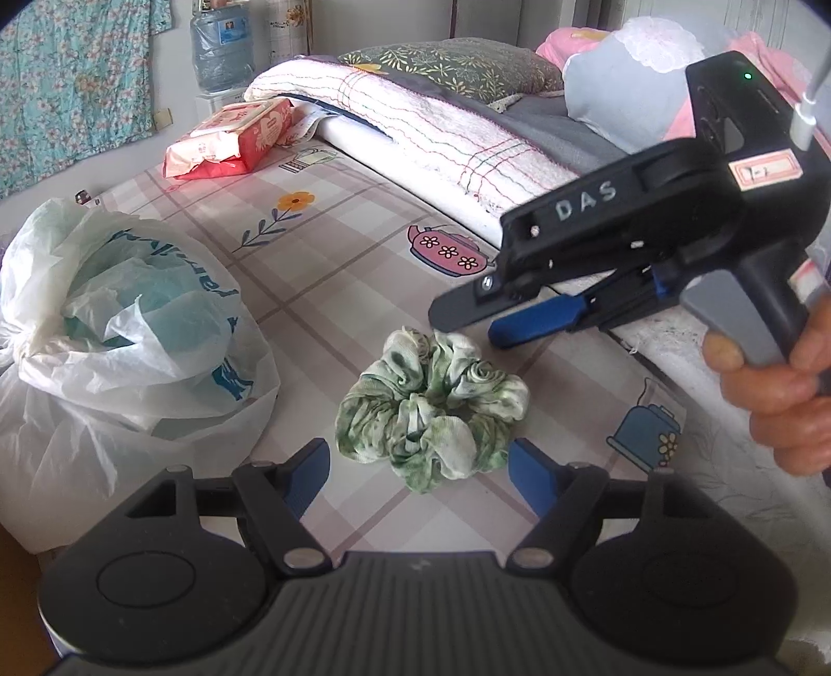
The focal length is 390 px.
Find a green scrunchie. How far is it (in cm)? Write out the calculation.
Location: (393, 416)
Edges: (401, 476), (470, 340)
Size in pixels = √((470 − 401)² + (476 − 340)²) = 153 px
Actual size ≈ 6.5 cm
Distance from the camera = focal length × actual size / size in pixels = 390 × 6.5 / 153 = 16.6 cm
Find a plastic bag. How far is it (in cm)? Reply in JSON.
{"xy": [136, 362], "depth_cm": 12.9}
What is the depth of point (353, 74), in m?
0.385
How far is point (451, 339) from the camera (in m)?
0.169
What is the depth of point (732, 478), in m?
0.187
